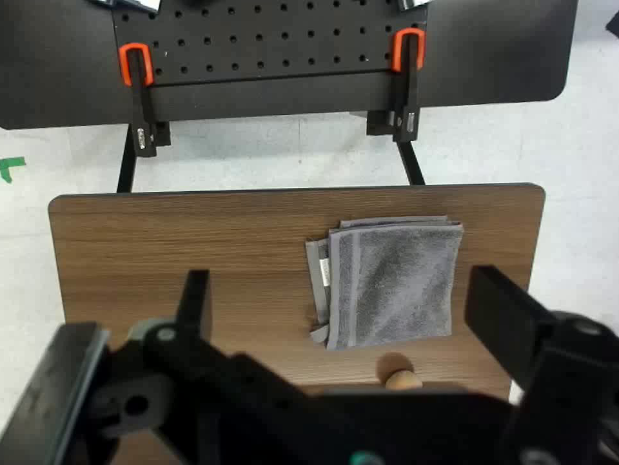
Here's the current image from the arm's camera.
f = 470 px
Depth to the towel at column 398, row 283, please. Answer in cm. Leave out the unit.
59.8
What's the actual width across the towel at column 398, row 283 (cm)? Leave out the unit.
17.5
